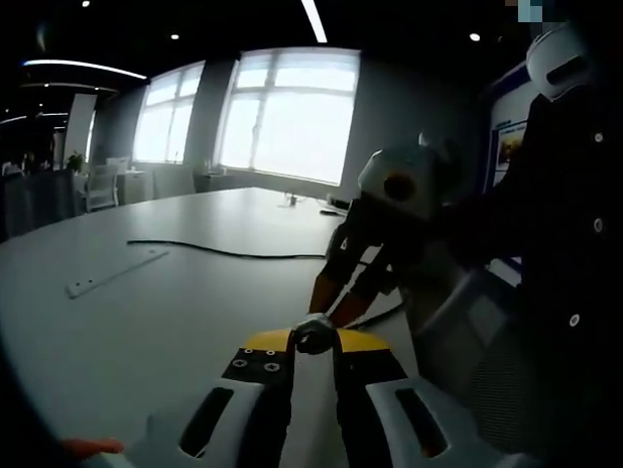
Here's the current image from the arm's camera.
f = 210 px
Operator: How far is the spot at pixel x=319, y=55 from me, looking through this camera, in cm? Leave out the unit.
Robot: 201.7
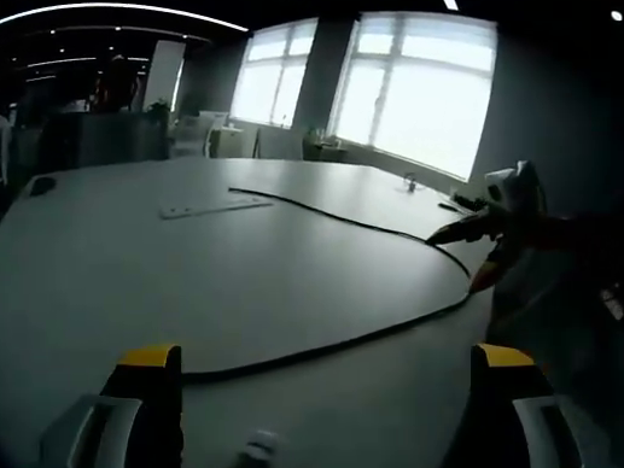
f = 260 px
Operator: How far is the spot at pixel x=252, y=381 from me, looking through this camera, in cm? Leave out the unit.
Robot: 20.5
